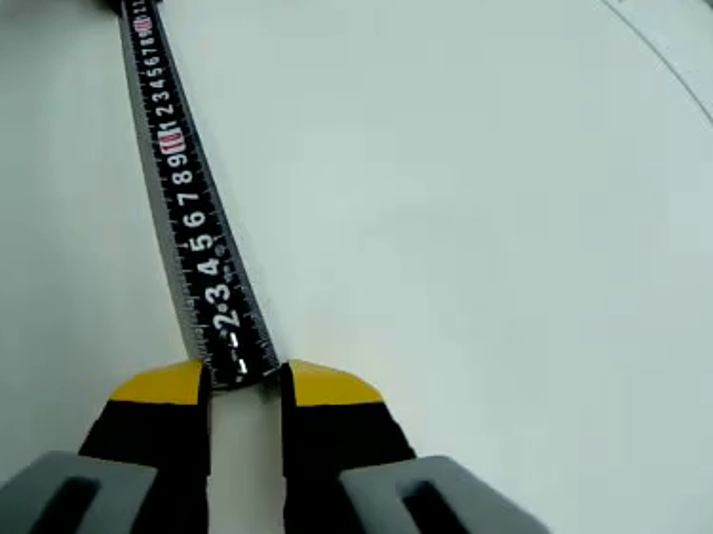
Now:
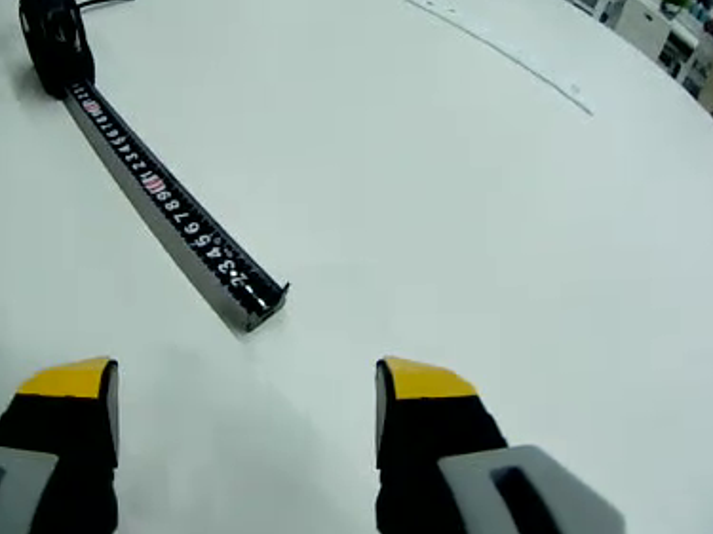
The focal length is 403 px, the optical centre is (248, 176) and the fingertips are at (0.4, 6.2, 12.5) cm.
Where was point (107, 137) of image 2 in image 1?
[142, 66]
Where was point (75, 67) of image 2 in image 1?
out of view
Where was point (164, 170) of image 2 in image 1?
[190, 124]
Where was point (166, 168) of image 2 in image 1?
[192, 123]
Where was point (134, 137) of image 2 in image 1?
[172, 72]
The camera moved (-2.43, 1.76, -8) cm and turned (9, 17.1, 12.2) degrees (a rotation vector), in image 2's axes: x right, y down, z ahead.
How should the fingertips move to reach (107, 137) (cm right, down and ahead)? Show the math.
Match in image 1: (142, 66)
Lens distortion: small
With the camera's turn undone = (142, 66) rotated by (-9, -17.1, -12.2) degrees = (-14, 162)
Shift in x = -14 - 107 = -121 px
Pixels from centre = -14 - 248 = -262 px
Depth = (focal length × move right - pixels from centre × move ahead) / shift = (403 × (-2.43) - (-262) × (-8)) / (-121) = (-979.29 - 2096) / (-121) = -3075.29 / (-121) = 25.4 cm
Right of the camera ≈ -9.4 cm
Down from the camera ≈ -2.5 cm
From the fingertips = (right, down, depth) - fingertips = (-9.4, -2.5, 25.4) - (0.4, 6.2, 12.5) = (-9.8, -8.7, 12.9) cm
Between the fingers? no
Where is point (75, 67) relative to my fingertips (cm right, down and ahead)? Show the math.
Match in image 1: out of view, so can't triangulate
Depth by eye ≈ 29.5 cm
Right of the camera ≈ -14.0 cm
Down from the camera ≈ -8.8 cm
From the fingertips = (right, down, depth) - fingertips = (-14.0, -8.8, 29.5) - (0.4, 6.2, 12.5) = (-14.4, -15.0, 17.0) cm
Between the fingers? no
